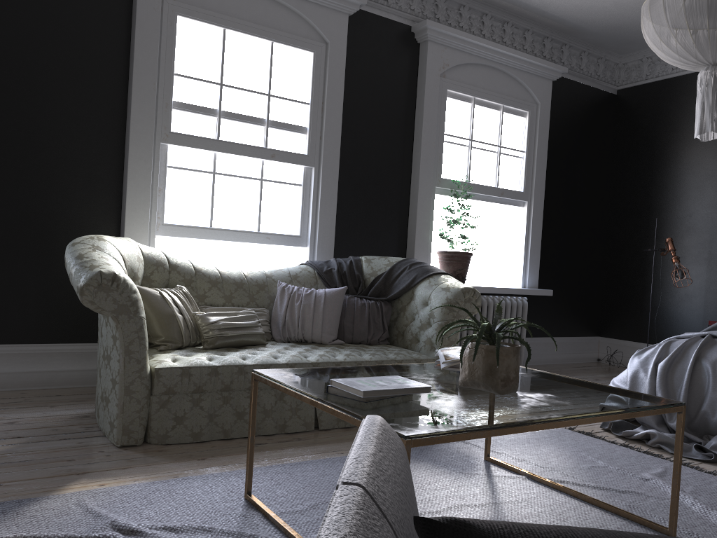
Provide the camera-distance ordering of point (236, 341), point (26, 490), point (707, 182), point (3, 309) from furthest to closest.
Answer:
1. point (707, 182)
2. point (3, 309)
3. point (236, 341)
4. point (26, 490)

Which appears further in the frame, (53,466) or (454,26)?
(454,26)

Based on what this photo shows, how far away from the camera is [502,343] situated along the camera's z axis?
2613 millimetres

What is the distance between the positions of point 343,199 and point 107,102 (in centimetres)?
219

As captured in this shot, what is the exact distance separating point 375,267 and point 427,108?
6.66 ft

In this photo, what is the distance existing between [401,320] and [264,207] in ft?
5.25

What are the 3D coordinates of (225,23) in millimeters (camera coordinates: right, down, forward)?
(-1084, -2096, 5046)

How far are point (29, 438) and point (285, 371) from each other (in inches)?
66.1

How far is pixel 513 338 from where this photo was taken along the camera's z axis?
248cm

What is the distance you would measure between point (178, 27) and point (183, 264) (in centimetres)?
193

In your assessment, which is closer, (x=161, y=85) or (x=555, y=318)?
(x=161, y=85)

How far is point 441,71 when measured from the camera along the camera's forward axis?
20.5 feet

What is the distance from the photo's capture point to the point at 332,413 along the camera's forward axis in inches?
82.6

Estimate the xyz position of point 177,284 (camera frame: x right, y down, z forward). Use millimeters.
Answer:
(-1263, 23, 4332)

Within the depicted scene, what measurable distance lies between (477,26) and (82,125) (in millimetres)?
4160

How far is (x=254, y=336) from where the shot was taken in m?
4.20

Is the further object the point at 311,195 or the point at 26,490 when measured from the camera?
the point at 311,195

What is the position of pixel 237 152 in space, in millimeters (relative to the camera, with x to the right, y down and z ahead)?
(-1010, -1072, 5161)

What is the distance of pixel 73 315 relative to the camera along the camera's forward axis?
465 cm

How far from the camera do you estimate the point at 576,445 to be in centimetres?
388

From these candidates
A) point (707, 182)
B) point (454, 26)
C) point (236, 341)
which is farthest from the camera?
point (707, 182)

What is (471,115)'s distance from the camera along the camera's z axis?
6.58 meters

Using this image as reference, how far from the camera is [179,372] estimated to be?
3.44 m
